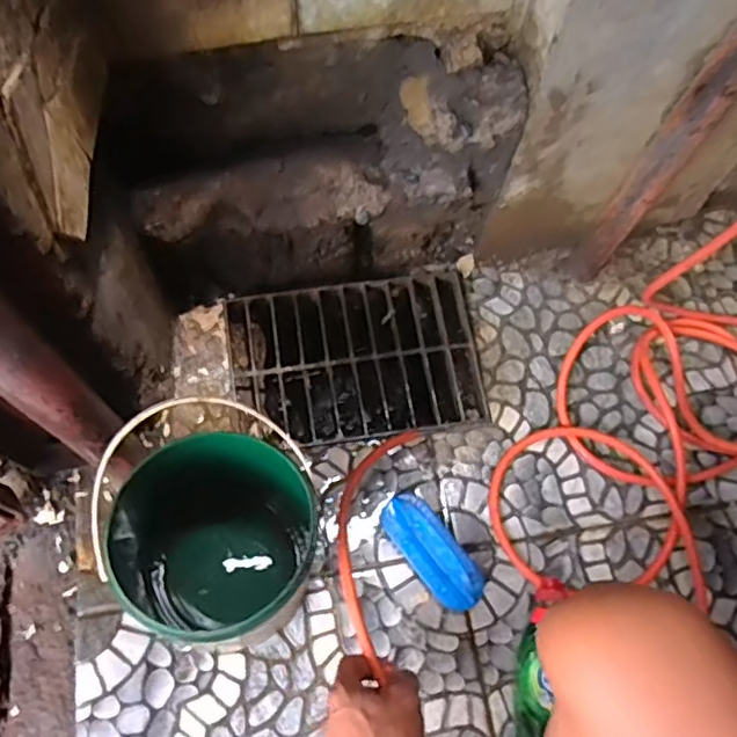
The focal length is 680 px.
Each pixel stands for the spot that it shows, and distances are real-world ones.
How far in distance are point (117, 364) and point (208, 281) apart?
260mm

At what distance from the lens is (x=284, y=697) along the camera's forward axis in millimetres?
671

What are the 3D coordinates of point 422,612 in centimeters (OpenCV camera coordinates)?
(5.7, 25.9, 71.6)

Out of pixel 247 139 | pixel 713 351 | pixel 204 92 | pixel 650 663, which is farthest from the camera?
pixel 713 351

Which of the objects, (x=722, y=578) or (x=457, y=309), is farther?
(x=457, y=309)

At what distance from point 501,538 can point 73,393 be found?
0.469 meters

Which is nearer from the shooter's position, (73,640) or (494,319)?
(73,640)

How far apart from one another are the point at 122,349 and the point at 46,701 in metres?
0.369

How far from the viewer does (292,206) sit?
740 millimetres

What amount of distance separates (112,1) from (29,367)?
0.966ft

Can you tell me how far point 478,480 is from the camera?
77.4cm

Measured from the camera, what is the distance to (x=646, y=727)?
38.9 cm

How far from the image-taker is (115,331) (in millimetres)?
606

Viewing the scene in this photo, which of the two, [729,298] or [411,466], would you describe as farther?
[729,298]

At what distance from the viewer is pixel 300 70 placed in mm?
656

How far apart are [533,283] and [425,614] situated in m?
0.440

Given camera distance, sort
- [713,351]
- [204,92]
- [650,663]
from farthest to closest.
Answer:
[713,351], [204,92], [650,663]

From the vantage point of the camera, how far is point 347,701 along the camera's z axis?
1.732ft

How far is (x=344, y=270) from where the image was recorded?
0.880 meters

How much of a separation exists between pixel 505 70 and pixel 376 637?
1.925 ft

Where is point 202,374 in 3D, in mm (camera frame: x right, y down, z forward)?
(-198, 8, 805)

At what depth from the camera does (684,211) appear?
897 millimetres

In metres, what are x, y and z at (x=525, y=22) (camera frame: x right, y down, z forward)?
(0.148, -0.326, 0.638)
